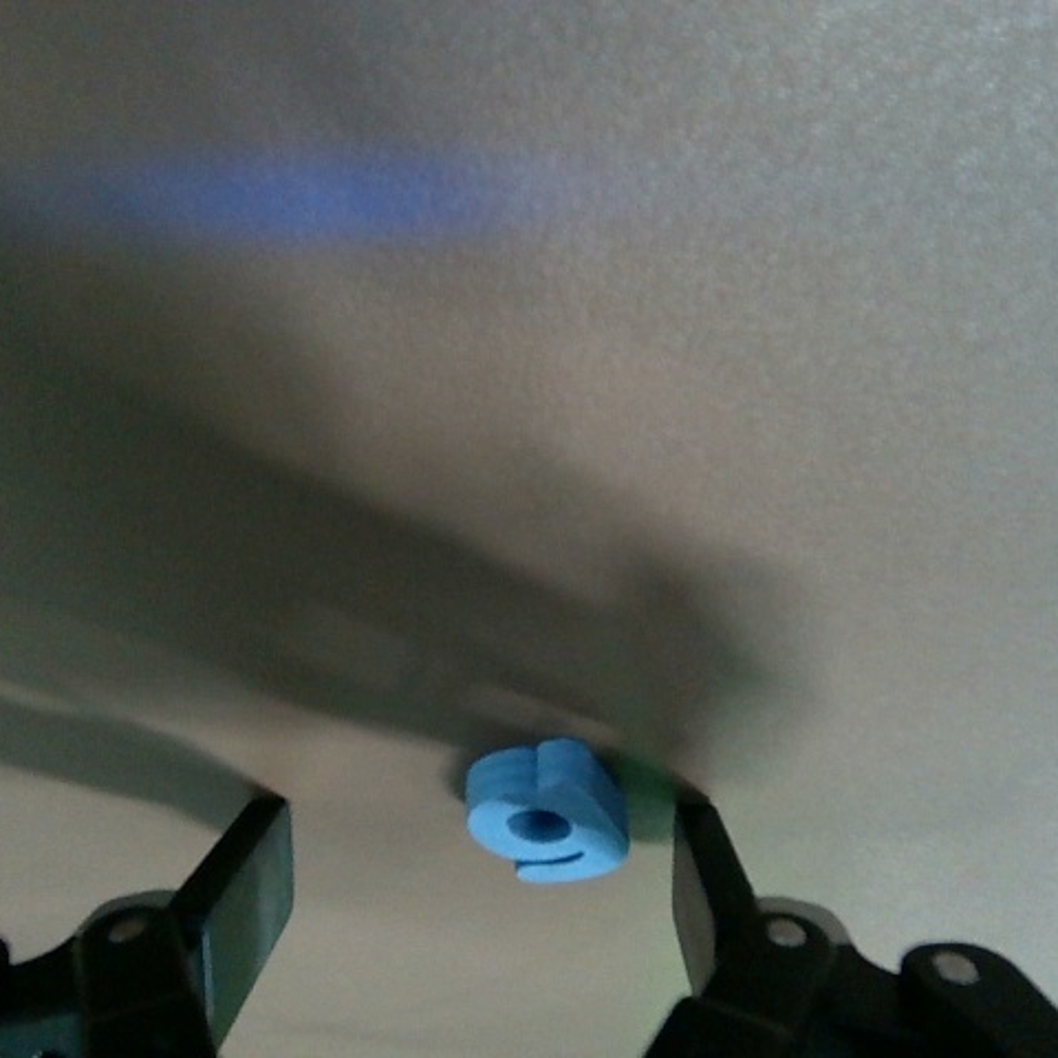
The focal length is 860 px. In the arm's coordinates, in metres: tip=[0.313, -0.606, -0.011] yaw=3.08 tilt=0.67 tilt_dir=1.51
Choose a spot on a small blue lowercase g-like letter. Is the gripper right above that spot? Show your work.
Small blue lowercase g-like letter: at (545, 810)
Spot straight below the gripper: (484, 861)
Gap right in the image ≈ 0.011 m
Gap up in the image ≈ 0.029 m
Image right, in the arm's axes = (cos(yaw), sin(yaw)) = (cos(3.08), sin(3.08)) = (-0.998, 0.062)
Image up, in the arm's axes = (-sin(yaw), cos(yaw)) = (-0.062, -0.998)
Move = gap right × image right + gap up × image up = 0.011 × (-0.998, 0.062) + 0.029 × (-0.062, -0.998) = (-0.013, -0.028) m
Goal = tip + move = (0.313, -0.606) + (-0.013, -0.028) = (0.300, -0.634) m
Length of the move = √((-0.013)² + (-0.028)²) = 0.031 m
Lined up (within 0.02 m)? 0.031 ≥ 0.02, so no
